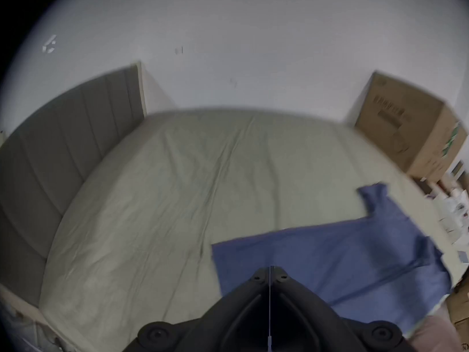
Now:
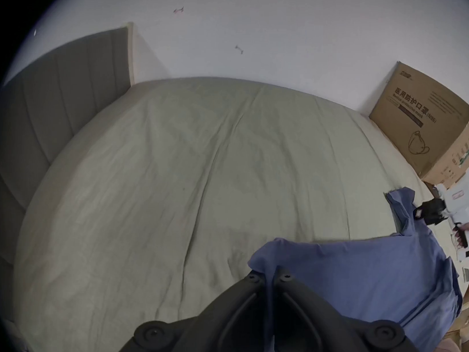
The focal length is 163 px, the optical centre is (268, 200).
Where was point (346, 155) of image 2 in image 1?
[322, 162]
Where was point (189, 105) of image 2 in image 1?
[198, 135]
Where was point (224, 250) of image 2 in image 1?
[228, 225]
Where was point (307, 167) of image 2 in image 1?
[287, 174]
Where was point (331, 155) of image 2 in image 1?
[308, 163]
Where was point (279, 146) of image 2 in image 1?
[267, 161]
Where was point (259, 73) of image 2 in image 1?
[252, 101]
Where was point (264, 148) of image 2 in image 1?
[255, 163]
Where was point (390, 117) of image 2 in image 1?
[372, 124]
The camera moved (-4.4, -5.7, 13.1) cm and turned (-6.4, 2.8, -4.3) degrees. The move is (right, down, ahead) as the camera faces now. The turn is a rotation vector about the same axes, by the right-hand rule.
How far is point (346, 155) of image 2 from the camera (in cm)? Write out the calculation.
Match in image 1: (322, 162)
Lens distortion: too large to triangulate
Depth ≈ 43.2 cm
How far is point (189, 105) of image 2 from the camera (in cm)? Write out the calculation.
Match in image 1: (198, 135)
Lens distortion: too large to triangulate
Depth ≈ 41.2 cm
